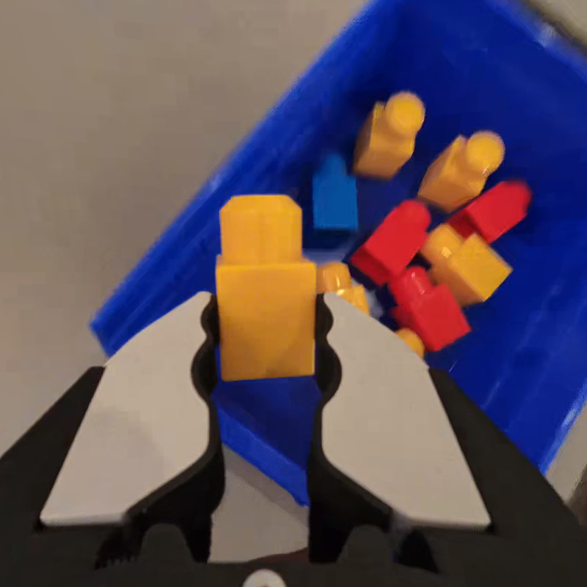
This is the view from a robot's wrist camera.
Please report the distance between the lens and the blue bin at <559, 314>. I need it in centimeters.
Roughly 25.4 cm.

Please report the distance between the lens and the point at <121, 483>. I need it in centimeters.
Roughly 6.2 cm.

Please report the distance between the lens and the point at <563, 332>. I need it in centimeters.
Roughly 24.0 cm.

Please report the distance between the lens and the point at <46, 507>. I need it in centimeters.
Roughly 5.8 cm.

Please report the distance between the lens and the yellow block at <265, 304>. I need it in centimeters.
Roughly 12.1 cm.

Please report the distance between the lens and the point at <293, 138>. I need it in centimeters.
Roughly 24.3 cm.

